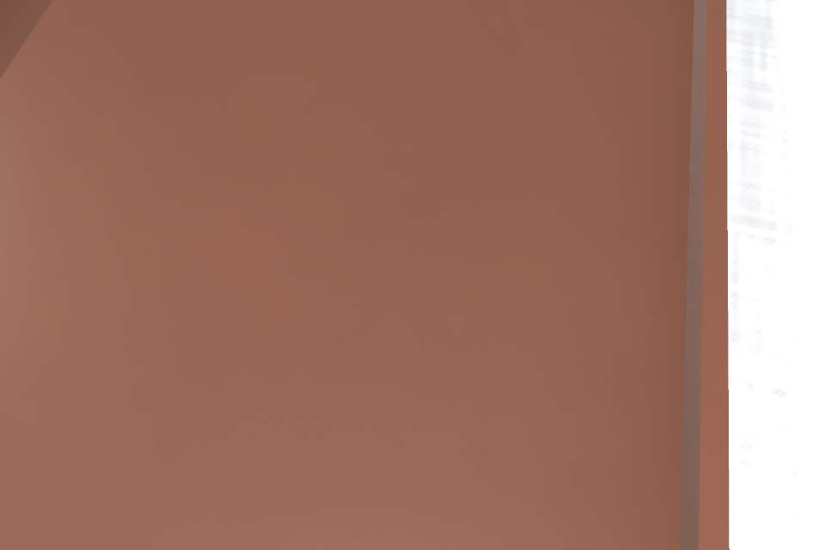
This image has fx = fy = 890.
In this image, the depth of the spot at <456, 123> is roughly 28.1 centimeters.
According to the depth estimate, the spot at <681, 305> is 24.7 centimeters from the camera.
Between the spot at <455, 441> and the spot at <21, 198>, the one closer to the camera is the spot at <455, 441>.
